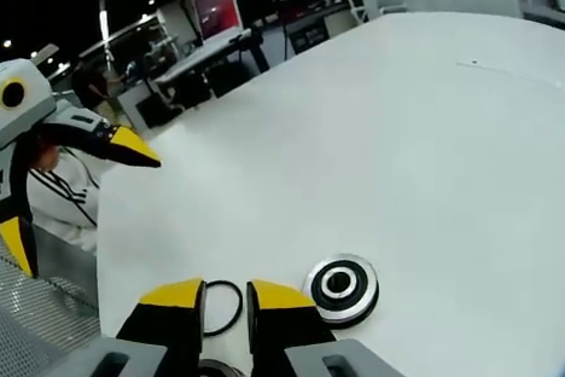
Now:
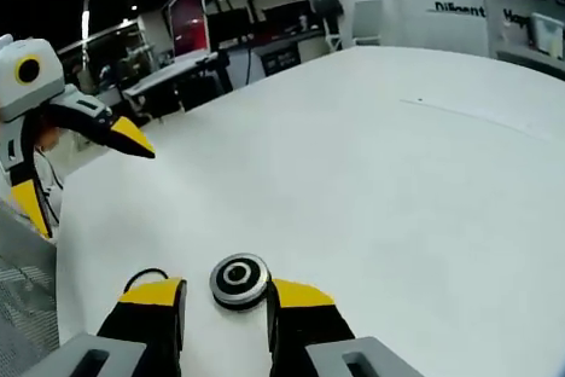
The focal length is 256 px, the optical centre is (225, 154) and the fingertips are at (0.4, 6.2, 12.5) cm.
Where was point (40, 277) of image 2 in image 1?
[73, 287]
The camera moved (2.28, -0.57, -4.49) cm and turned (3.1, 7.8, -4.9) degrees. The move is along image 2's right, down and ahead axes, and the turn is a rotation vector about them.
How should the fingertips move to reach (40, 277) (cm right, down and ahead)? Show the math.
Match in image 1: (73, 287)
Lens distortion: too large to triangulate
Depth ≈ 21.2 cm
Right of the camera ≈ -21.4 cm
Down from the camera ≈ 14.2 cm
From the fingertips = (right, down, depth) - fingertips = (-21.4, 14.2, 21.2) - (0.4, 6.2, 12.5) = (-21.8, 8.0, 8.7) cm
Between the fingers? no
